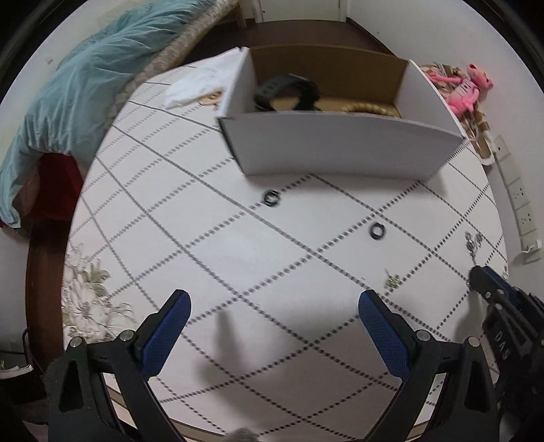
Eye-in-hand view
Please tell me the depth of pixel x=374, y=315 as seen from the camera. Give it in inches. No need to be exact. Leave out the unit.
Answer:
3
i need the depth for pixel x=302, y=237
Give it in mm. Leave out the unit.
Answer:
155
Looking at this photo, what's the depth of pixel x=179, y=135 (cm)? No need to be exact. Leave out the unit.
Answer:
21
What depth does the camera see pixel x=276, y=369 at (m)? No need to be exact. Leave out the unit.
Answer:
0.13
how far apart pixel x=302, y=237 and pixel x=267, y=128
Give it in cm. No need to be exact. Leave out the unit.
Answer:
8
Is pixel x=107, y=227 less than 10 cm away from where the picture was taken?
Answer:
No
